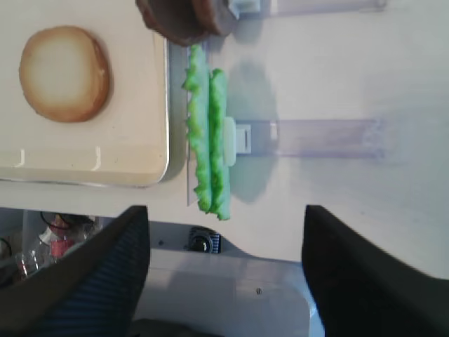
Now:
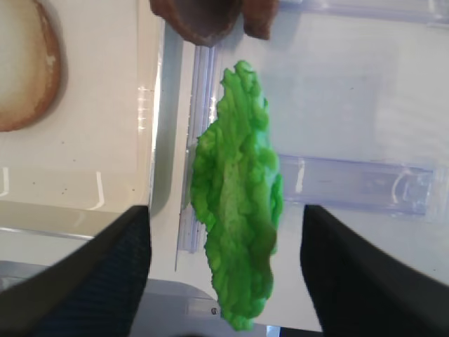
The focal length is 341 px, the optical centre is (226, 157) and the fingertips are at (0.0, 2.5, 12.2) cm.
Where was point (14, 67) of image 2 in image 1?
[79, 79]
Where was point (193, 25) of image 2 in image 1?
[173, 31]
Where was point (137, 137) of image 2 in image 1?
[158, 119]
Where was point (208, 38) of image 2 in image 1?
[188, 39]
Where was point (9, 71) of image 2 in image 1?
[76, 81]
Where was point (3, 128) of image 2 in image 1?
[75, 118]
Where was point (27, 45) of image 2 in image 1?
[86, 65]
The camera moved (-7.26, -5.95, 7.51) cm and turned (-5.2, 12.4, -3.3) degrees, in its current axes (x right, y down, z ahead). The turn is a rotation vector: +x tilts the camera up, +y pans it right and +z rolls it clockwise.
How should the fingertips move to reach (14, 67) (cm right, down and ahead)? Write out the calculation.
In image 1: (79, 79)
Lens distortion: small
Without the rotation = (79, 79) rotated by (5.2, -12.4, 3.3) degrees = (-19, 21)
Shift in y = 21 - 67 = -46 px
Pixels from centre = 21 - 157 = -136 px
Depth = (focal length * move down - pixels from centre * move ahead) / shift = (341 * (-5.95) - (-136) * 7.51) / (-46) = (-2028.95 - (-1021.36)) / (-46) = -1007.59 / (-46) = 21.9 cm
Right of the camera ≈ -13.4 cm
Down from the camera ≈ -5.7 cm
Offset = (right, down, depth) - fingertips = (-13.4, -5.7, 21.9) - (0.0, 2.5, 12.2) = (-13.4, -8.2, 9.7) cm
Would the fingertips close on that exact spot? no
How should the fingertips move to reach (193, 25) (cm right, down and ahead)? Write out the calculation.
In image 1: (173, 31)
Lens distortion: small
Without the rotation = (173, 31) rotated by (5.2, -12.4, 3.3) degrees = (99, -20)
Shift in x = 99 - 193 = -94 px
Pixels from centre = 99 - 226 = -127 px
Depth = (focal length * move right - pixels from centre * move ahead) / shift = (341 * (-7.26) - (-127) * 7.51) / (-94) = (-2475.66 - (-953.77)) / (-94) = -1521.89 / (-94) = 16.2 cm
Right of the camera = (x - centre x) * depth / focal length = (193 - 226) * 16.2 / 341 = -1.6 cm
Down from the camera = (y - centre y) * depth / focal length = (25 - 157) * 16.2 / 341 = -6.3 cm
Offset = (right, down, depth) - fingertips = (-1.6, -6.3, 16.2) - (0.0, 2.5, 12.2) = (-1.6, -8.8, 4.0) cm
Would the fingertips close on that exact spot? no
